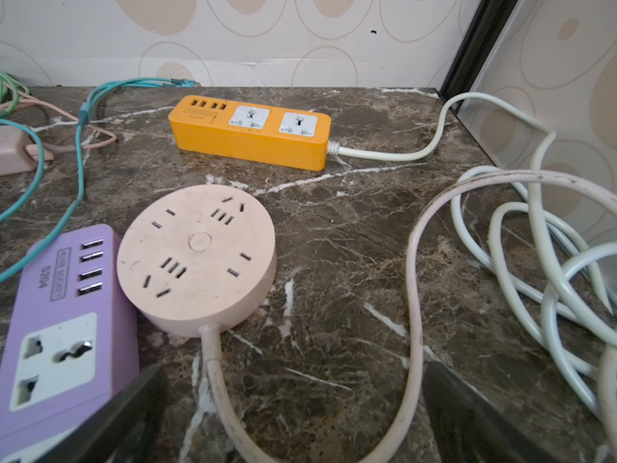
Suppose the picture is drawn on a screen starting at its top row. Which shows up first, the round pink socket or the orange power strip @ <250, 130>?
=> the orange power strip
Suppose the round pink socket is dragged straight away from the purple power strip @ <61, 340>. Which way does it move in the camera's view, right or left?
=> right
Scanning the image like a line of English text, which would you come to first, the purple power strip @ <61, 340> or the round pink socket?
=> the purple power strip
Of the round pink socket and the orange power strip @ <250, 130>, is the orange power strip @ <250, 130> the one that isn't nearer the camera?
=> yes
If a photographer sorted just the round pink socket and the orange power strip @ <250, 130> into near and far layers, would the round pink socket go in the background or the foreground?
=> the foreground
